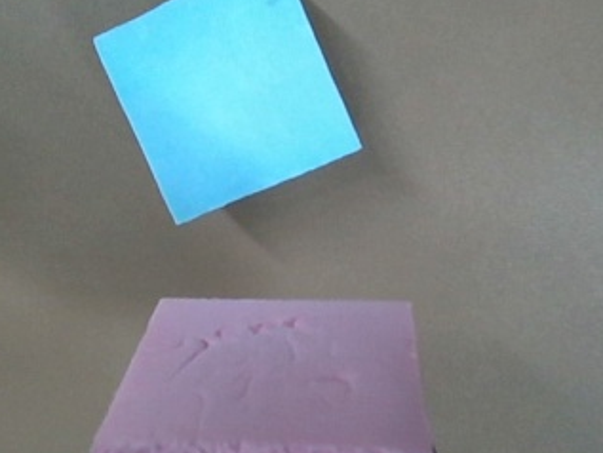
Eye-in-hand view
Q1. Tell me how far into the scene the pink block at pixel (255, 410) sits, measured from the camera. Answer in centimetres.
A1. approx. 13.2 centimetres

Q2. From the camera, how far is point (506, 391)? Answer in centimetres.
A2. approx. 28.9 centimetres

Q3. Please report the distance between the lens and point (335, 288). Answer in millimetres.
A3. approx. 284 millimetres

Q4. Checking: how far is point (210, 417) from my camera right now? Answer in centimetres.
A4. approx. 13.0 centimetres

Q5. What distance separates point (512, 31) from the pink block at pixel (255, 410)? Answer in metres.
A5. approx. 0.186 metres

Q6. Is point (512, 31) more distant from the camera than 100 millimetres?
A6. yes

